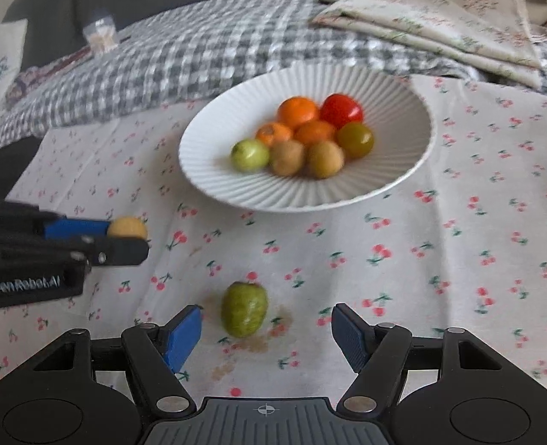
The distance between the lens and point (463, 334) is 7.9cm.
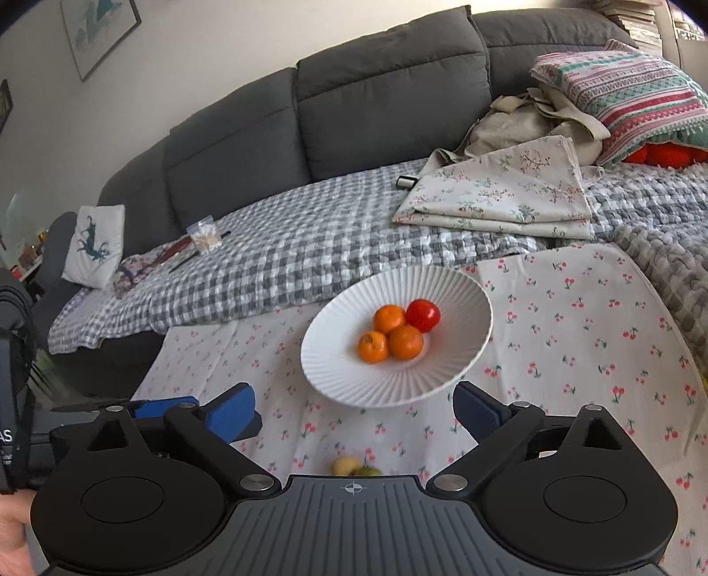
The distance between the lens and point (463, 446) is 25.9cm.
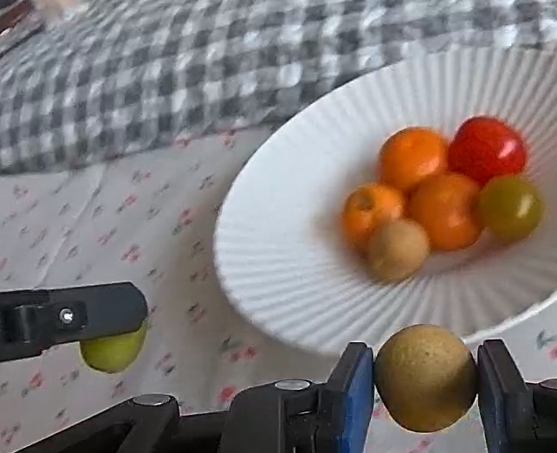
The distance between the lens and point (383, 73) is 39.0cm.
